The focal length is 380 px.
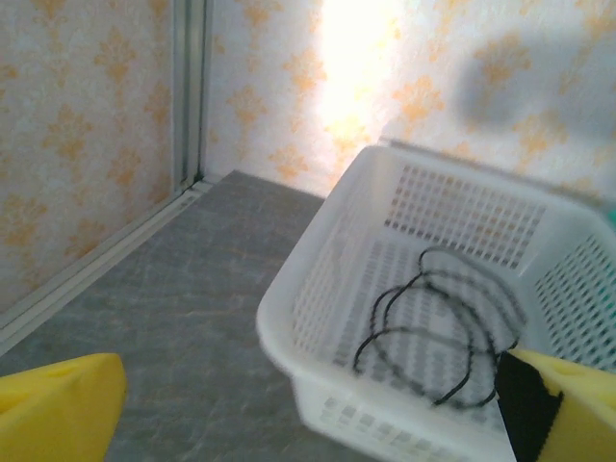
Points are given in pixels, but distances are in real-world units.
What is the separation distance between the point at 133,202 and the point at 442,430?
1.451 feet

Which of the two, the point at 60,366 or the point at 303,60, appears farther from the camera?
the point at 303,60

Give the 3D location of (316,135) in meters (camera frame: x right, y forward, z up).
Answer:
(0.017, 0.507, 0.129)

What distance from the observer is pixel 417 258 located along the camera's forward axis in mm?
446

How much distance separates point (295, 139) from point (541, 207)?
0.311 meters

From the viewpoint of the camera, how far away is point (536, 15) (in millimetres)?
380

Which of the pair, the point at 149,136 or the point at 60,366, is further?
the point at 149,136

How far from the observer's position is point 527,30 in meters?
0.388

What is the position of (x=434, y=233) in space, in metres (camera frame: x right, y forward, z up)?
(0.160, 0.460, -0.002)

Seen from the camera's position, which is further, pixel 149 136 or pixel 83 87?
pixel 149 136

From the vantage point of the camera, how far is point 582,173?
1.429ft

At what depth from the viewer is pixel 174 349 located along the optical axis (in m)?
0.291

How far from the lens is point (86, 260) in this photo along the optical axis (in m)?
0.401

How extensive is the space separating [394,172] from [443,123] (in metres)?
0.085

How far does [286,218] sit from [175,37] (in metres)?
0.257

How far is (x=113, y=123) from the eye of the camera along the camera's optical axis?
407 mm

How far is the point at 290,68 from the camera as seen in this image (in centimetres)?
47.5
